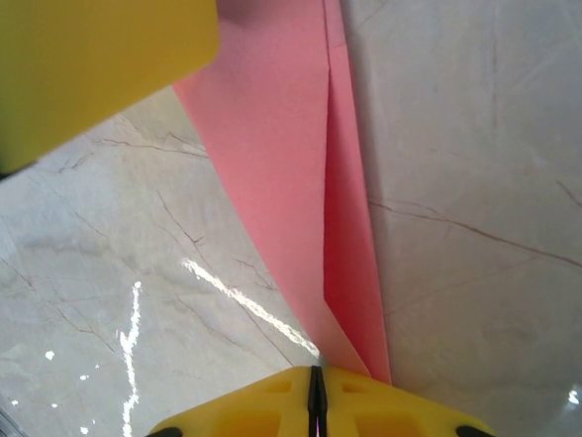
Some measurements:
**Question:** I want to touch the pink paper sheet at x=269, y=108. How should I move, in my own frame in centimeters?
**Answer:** It needs 1.0 centimeters left, 6.2 centimeters up and 1.0 centimeters forward.

